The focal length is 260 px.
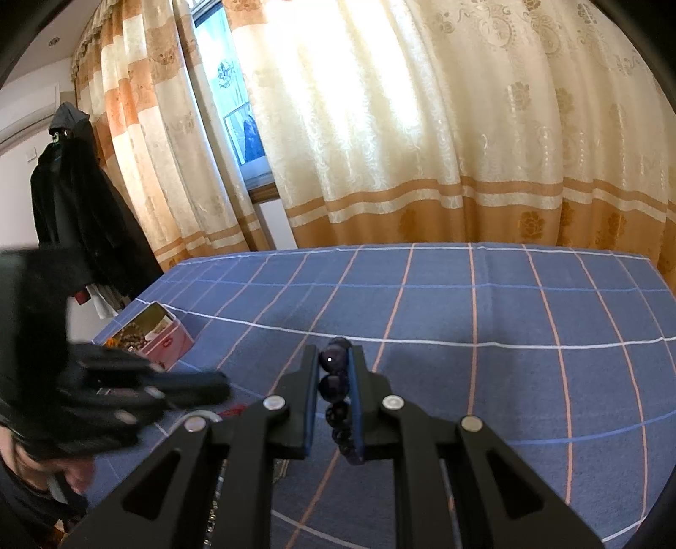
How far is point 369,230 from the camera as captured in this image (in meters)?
0.750

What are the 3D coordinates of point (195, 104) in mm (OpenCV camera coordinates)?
(-471, -645, 649)

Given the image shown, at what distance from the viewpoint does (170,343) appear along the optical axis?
0.307 metres

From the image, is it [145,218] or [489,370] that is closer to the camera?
[489,370]

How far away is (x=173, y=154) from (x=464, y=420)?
1.094 meters

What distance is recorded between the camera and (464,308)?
0.823 feet

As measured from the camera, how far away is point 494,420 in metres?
0.145

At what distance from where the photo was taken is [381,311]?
0.290 metres

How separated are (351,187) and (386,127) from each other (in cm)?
20.1

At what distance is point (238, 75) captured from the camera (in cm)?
77.4

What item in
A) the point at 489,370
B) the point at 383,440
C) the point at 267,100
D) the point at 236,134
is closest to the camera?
the point at 383,440

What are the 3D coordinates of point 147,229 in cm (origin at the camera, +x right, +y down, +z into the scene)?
(-92.1, -29.8, 104.7)

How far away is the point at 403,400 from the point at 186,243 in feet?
4.125

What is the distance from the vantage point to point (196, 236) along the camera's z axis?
1.071 meters

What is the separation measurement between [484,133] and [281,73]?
1.934 ft

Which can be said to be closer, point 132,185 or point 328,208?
point 328,208

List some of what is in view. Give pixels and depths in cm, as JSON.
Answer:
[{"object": "blue checked tablecloth", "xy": [486, 308], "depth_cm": 23.9}]

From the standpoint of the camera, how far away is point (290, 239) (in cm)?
101.9
